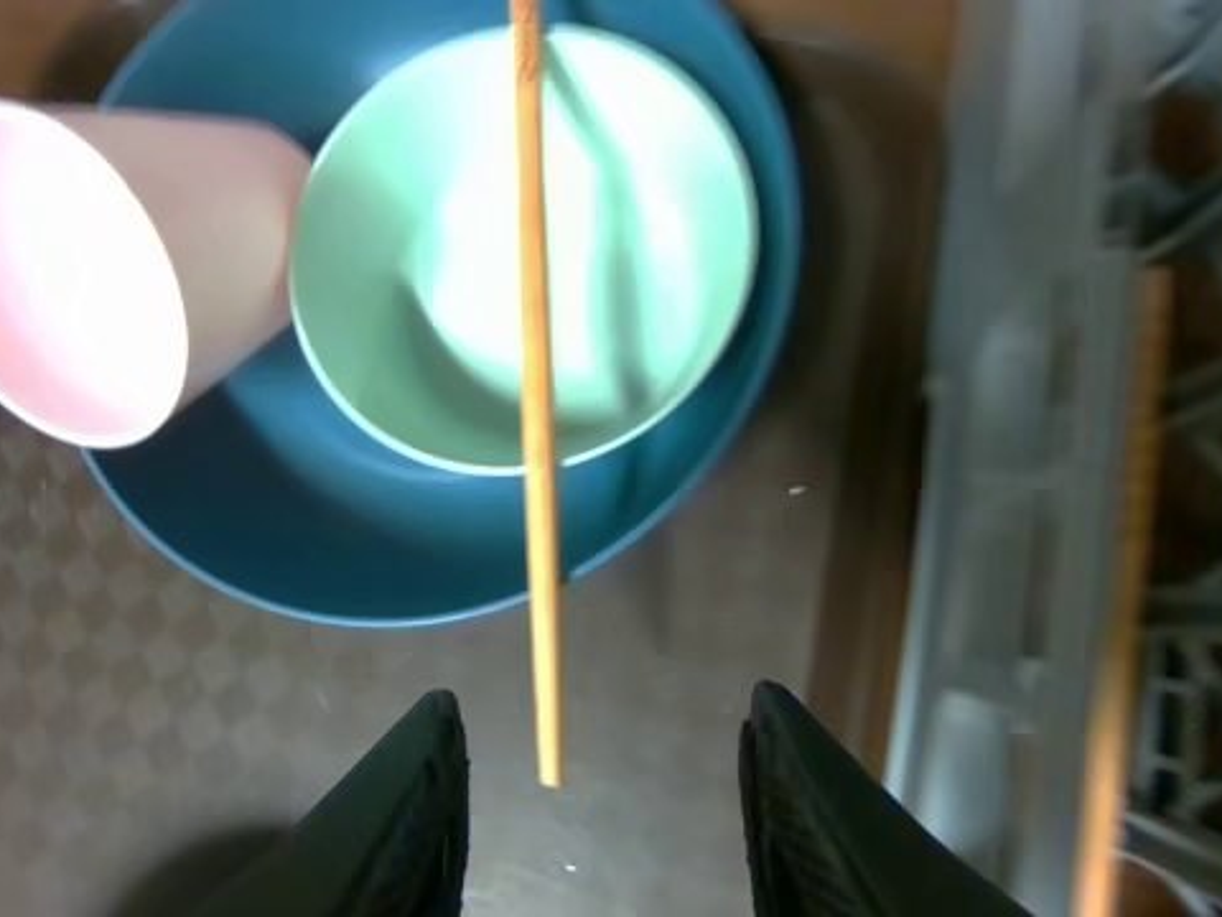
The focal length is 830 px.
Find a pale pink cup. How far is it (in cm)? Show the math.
Pixel: (95, 220)
Edges: (82, 443), (108, 111)
Span in the image = sqrt((108 - 82)^2 + (443 - 111)^2) = 333 px
True span ≈ 7.7 cm
Distance from the camera = focal length * true span / span in the image = 830 * 7.7 / 333 = 19.2 cm
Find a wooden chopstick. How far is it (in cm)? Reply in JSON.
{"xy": [535, 225], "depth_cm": 19.8}
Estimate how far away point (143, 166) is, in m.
0.177
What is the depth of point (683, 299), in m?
0.236
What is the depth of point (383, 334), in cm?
23.9
